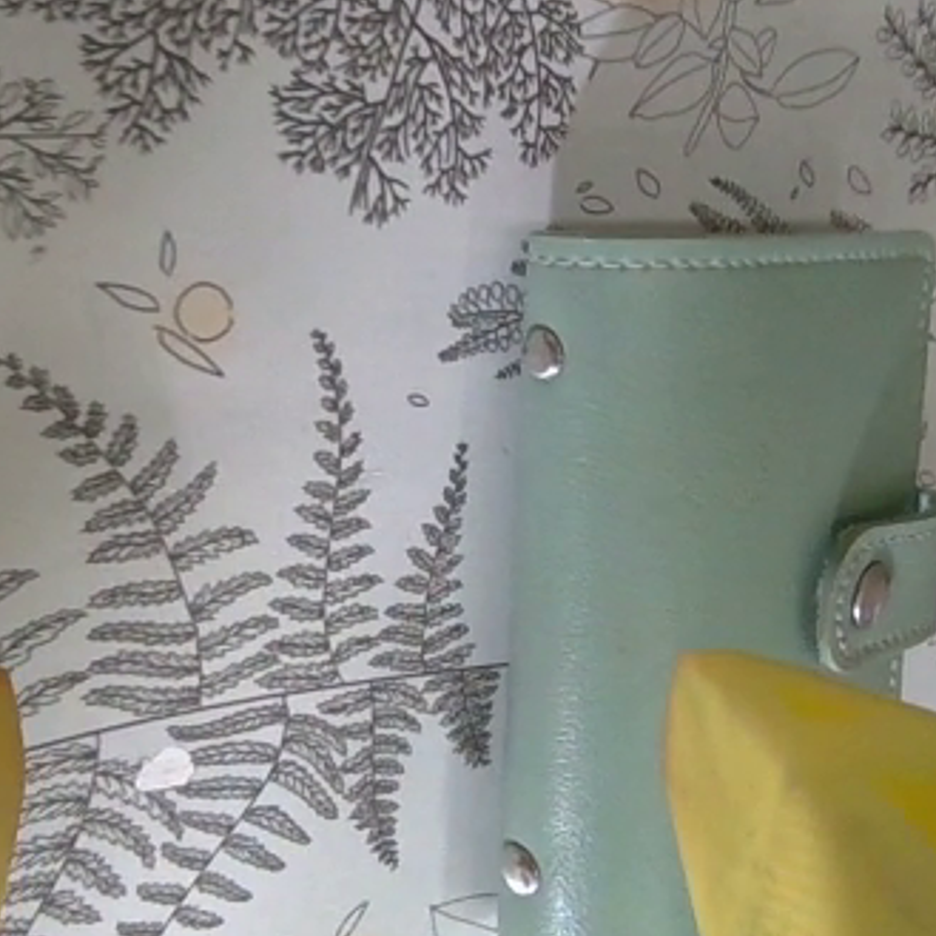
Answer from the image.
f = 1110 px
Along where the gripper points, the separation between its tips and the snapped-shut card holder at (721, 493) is 55 millimeters.
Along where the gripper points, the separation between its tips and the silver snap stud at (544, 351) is 59 millimeters.
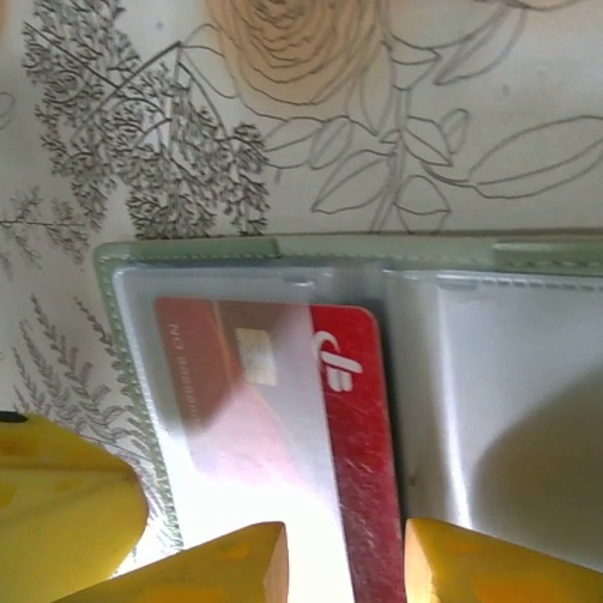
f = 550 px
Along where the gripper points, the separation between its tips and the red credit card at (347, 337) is 19 millimeters.
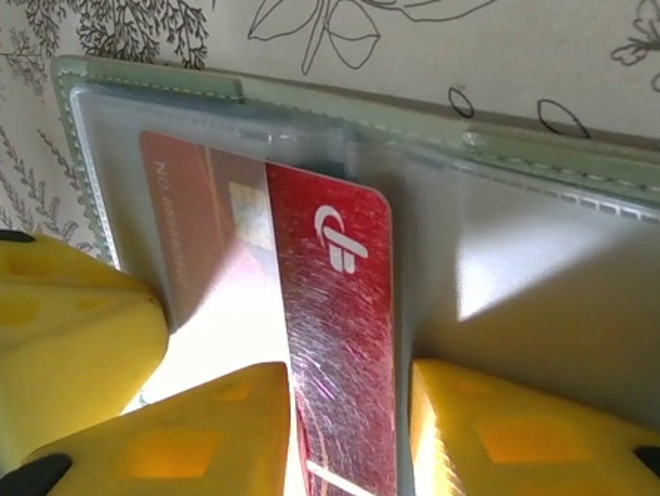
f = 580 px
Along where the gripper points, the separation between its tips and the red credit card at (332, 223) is 7 millimeters.
